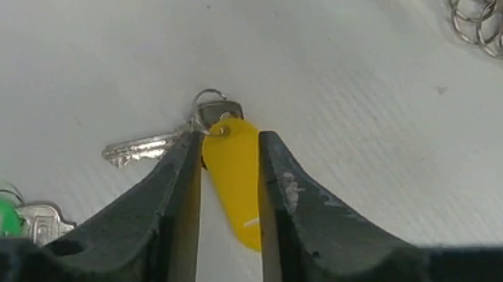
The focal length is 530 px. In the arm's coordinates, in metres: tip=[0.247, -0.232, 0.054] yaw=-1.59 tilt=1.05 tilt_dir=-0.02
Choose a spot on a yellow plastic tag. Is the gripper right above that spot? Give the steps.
Yellow plastic tag: at (229, 153)
Spot straight below the gripper: (228, 147)
Gap right in the image ≈ 0.000 m
Gap up in the image ≈ -0.002 m
Image right, in the arm's axes = (cos(yaw), sin(yaw)) = (cos(-1.59), sin(-1.59)) = (-0.019, -1.000)
Image up, in the arm's axes = (-sin(yaw), cos(yaw)) = (1.000, -0.019)
Move = gap right · image right + gap up · image up = 0.000 · (-0.019, -1.000) + (-0.002) · (1.000, -0.019) = (-0.002, 0.000) m
Goal = tip + move = (0.247, -0.232) + (-0.002, 0.000) = (0.245, -0.232) m
Length of the move = √((-0.002)² + 0.000²) = 0.002 m
Lined up (within 0.02 m)? 0.002 < 0.02, so yes
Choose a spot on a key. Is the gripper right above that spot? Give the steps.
Key: at (43, 220)
Spot straight below the gripper: (228, 147)
Gap right in the image ≈ -0.065 m
Gap up in the image ≈ -0.025 m
Image right, in the arm's axes = (cos(yaw), sin(yaw)) = (cos(-1.59), sin(-1.59)) = (-0.019, -1.000)
Image up, in the arm's axes = (-sin(yaw), cos(yaw)) = (1.000, -0.019)
Move = gap right · image right + gap up · image up = -0.065 · (-0.019, -1.000) + (-0.025) · (1.000, -0.019) = (-0.024, 0.065) m
Goal = tip + move = (0.247, -0.232) + (-0.024, 0.065) = (0.223, -0.167) m
Length of the move = √((-0.024)² + 0.065²) = 0.069 m
Lined up (within 0.02 m)? 0.069 ≥ 0.02, so no
